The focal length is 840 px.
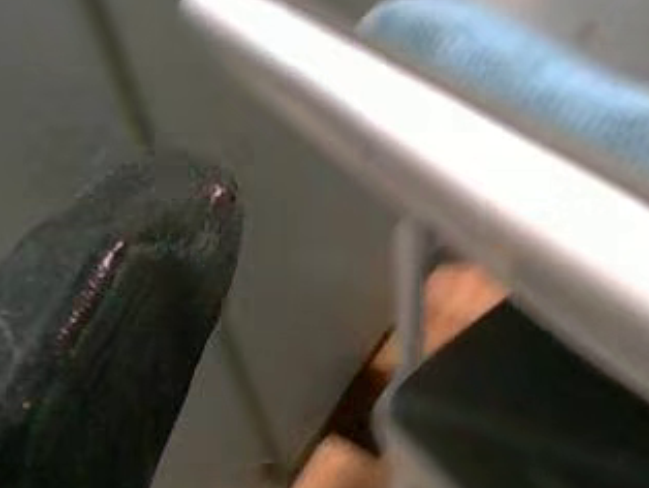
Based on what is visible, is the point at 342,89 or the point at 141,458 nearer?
the point at 141,458

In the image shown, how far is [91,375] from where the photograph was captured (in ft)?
0.224

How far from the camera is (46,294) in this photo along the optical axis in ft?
0.223

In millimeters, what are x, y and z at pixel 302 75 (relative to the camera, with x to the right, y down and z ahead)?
(-7, -53, 260)

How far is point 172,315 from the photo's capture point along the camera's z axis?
8.0 cm

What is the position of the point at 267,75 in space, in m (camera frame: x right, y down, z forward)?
(-0.019, -0.056, 0.280)

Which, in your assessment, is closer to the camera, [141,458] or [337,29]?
[141,458]

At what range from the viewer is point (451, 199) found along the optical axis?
0.689ft

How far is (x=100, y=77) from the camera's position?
1.696 ft

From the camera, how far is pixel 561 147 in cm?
19.9

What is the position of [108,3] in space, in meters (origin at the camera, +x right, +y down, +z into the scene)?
(-0.128, -0.144, 0.503)

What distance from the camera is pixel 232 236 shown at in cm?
10.0

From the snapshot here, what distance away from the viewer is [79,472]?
68 mm

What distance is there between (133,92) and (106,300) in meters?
0.489

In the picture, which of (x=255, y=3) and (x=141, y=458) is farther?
(x=255, y=3)

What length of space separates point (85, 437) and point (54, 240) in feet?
0.053

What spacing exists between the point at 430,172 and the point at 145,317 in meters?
0.147

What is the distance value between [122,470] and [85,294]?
15 mm

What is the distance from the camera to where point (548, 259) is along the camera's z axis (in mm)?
181

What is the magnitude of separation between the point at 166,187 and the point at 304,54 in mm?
186

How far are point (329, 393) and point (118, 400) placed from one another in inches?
30.08
